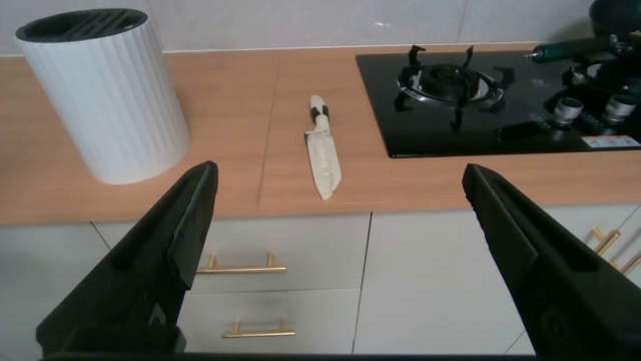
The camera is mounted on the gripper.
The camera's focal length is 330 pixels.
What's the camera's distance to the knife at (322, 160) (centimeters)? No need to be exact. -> 47 cm
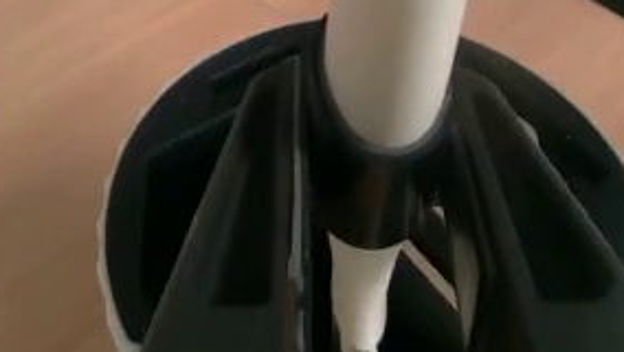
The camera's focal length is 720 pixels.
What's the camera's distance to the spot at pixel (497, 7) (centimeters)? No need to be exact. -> 53 cm
